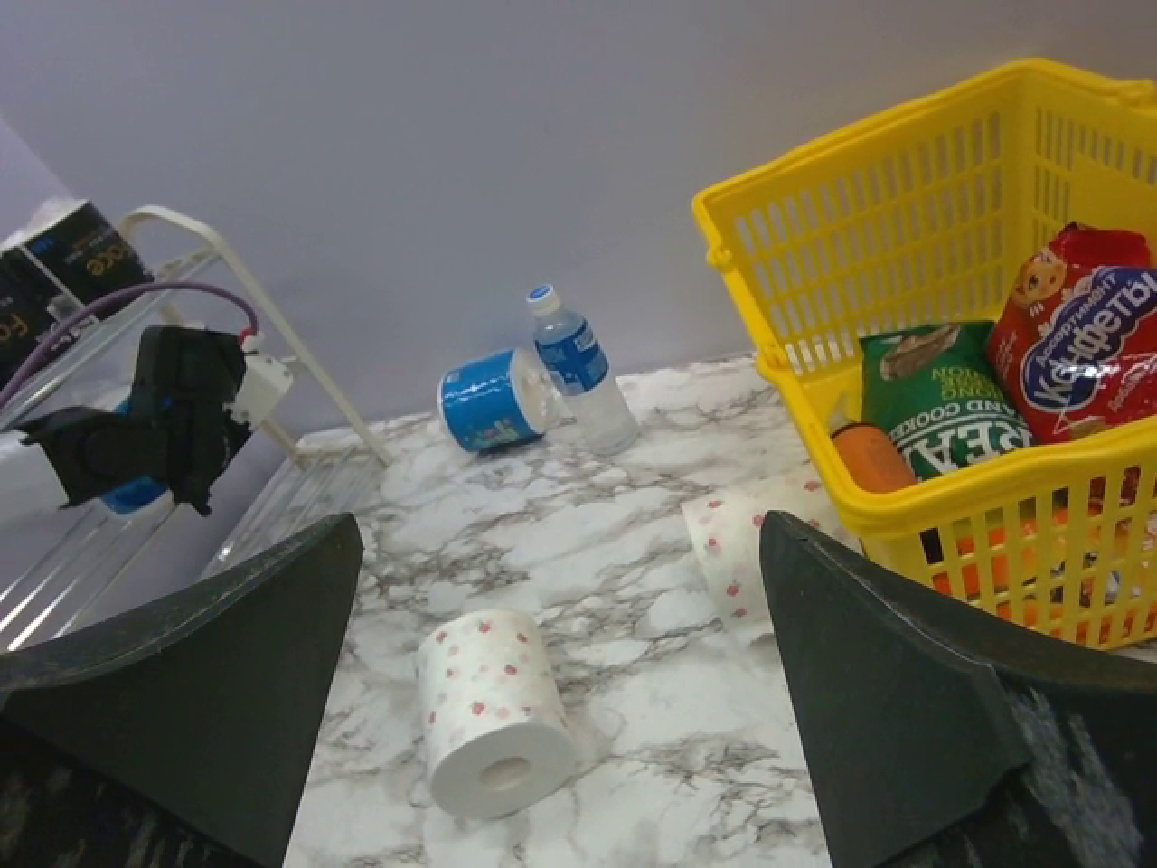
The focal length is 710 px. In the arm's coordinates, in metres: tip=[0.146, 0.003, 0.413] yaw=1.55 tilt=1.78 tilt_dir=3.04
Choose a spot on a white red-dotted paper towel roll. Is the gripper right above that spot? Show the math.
White red-dotted paper towel roll: at (499, 749)
Where the gripper would land: below the image
Gap right in the image ≈ -0.190 m
Gap up in the image ≈ 0.159 m
Image right, in the arm's axes = (cos(yaw), sin(yaw)) = (cos(1.55), sin(1.55)) = (0.021, 1.000)
Image up, in the arm's axes = (-sin(yaw), cos(yaw)) = (-1.000, 0.021)
Move = gap right × image right + gap up × image up = -0.190 × (0.021, 1.000) + 0.159 × (-1.000, 0.021) = (-0.163, -0.187) m
Goal = tip + move = (0.146, 0.003) + (-0.163, -0.187) = (-0.017, -0.184) m
Length of the move = √((-0.163)² + (-0.187)²) = 0.248 m
Lined up (within 0.02 m)? 0.248 ≥ 0.02, so no
